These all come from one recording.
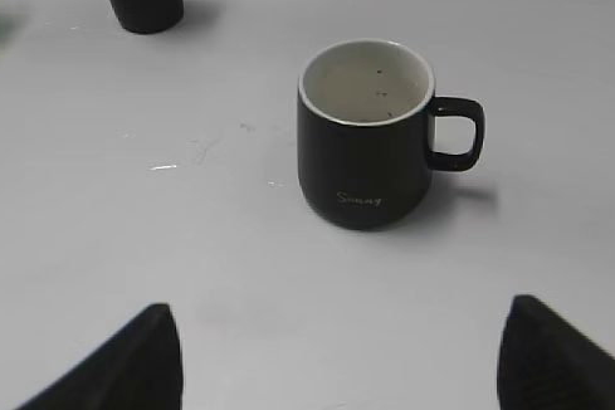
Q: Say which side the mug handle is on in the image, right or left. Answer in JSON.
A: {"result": "right"}
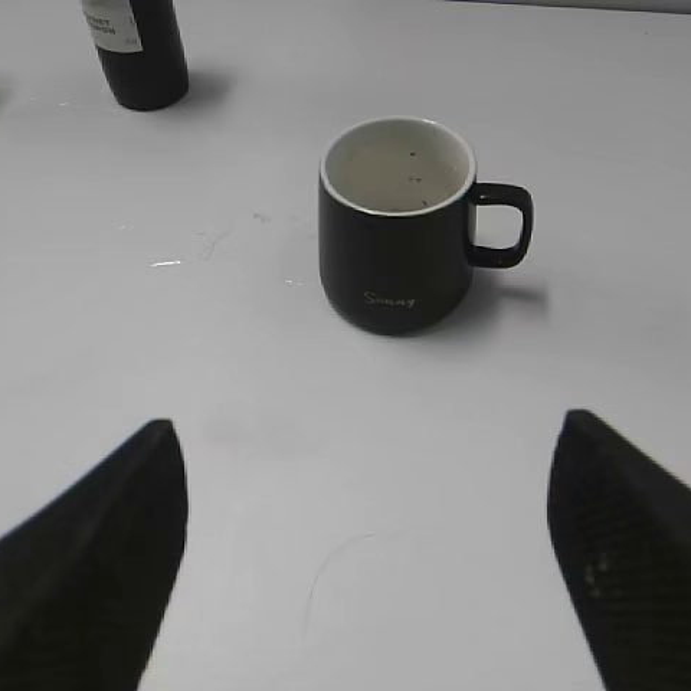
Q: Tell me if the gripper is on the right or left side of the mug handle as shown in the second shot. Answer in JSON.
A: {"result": "left"}
